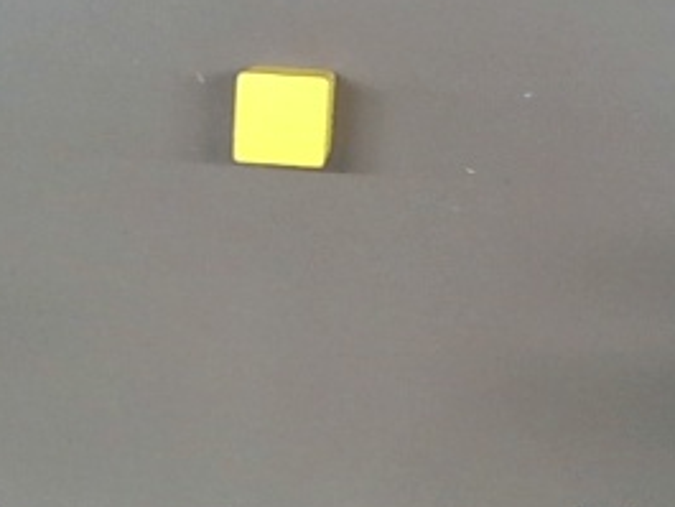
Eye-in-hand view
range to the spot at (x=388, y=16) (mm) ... 559
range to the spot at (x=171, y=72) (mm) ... 576
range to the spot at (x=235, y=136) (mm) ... 584
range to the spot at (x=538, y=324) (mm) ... 603
